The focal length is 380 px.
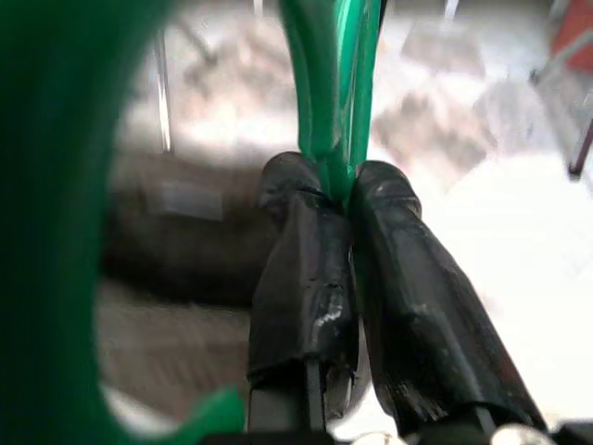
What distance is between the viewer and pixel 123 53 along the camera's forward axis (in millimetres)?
93

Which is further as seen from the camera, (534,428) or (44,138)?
(44,138)

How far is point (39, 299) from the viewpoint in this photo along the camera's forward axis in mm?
92

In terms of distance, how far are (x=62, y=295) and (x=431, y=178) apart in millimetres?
944

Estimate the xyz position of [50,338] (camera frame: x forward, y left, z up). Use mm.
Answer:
(92, 63, -31)

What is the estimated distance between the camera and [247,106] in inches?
42.64

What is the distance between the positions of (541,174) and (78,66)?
1100mm

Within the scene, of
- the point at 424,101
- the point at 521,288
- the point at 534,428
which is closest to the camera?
the point at 534,428

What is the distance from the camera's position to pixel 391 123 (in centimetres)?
105.2

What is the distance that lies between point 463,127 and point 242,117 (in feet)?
2.046

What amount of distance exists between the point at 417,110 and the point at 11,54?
1.117m

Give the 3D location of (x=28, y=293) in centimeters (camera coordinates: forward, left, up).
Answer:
(9.1, 6.8, -1.9)

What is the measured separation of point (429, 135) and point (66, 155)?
1.045m

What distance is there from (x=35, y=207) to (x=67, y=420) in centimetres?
5.6

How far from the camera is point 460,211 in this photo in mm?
892

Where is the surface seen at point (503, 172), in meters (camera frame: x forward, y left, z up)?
(0.958, -0.520, 0.112)

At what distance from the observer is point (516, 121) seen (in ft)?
3.489

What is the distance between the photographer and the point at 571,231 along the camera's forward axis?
0.869m

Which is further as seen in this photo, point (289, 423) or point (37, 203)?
point (37, 203)

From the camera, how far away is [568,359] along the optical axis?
2.369 feet

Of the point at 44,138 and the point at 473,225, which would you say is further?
the point at 473,225

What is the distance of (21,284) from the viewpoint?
0.091 m

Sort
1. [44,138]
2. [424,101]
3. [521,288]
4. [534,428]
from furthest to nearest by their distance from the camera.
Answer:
[424,101]
[521,288]
[44,138]
[534,428]
